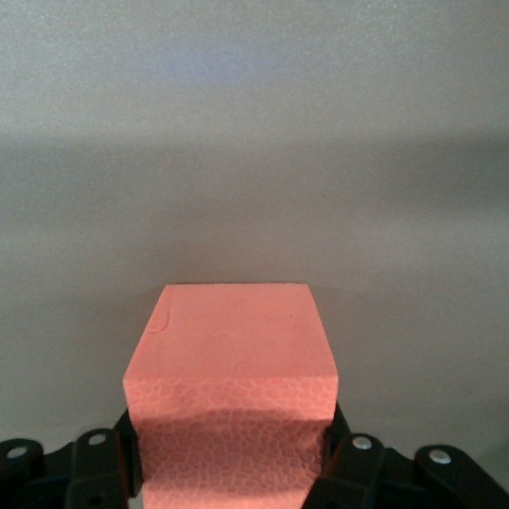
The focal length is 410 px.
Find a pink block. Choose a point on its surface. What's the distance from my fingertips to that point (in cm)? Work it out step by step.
Where the fingertips would meet: at (238, 414), depth ≈ 16.4 cm
Pink block: at (231, 381), depth ≈ 11.2 cm
Ahead = object depth - fingertip depth = 11.2 - 16.4 = -5.2 cm
Right of the fingertips ≈ 0.2 cm
Down from the fingertips ≈ -2.9 cm
Distance = √(ahead² + right² + down²) = √((-5.2)² + 0.2² + (-2.9)²) = 6.0 cm
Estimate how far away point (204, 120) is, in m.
0.14
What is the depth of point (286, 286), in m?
0.16
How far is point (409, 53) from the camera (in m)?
0.14
